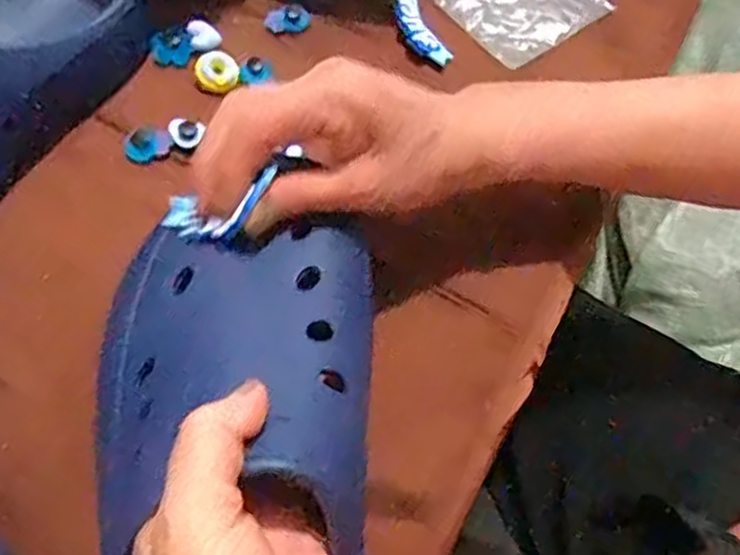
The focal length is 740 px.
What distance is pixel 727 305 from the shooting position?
0.696 metres

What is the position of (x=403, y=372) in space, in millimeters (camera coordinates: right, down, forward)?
(18, 47, 369)

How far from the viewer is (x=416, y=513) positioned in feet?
1.136

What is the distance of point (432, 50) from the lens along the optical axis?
0.447 metres

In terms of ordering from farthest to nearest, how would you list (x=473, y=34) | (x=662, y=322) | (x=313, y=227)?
(x=662, y=322) > (x=473, y=34) > (x=313, y=227)

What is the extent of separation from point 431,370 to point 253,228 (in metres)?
0.117

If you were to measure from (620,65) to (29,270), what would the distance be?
14.13 inches

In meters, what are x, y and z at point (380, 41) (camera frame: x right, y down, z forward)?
(0.007, -0.144, 0.451)

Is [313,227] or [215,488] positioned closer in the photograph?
[215,488]

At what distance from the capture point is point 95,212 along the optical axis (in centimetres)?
41.4

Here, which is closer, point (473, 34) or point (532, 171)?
point (532, 171)

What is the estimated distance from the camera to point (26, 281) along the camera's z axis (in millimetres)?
399

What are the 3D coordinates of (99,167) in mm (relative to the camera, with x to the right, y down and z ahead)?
(-148, -61, 422)

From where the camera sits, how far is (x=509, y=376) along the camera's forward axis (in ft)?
1.236

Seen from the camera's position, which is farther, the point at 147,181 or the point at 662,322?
the point at 662,322

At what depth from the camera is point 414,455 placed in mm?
358

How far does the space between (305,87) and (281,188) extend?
0.141 feet

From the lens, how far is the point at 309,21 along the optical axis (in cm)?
45.2

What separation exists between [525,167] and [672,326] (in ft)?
1.437

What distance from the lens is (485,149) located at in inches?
13.16

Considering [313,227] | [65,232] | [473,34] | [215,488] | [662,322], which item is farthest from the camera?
[662,322]

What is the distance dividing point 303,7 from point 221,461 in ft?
1.028

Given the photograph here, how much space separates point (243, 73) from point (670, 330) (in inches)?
19.19
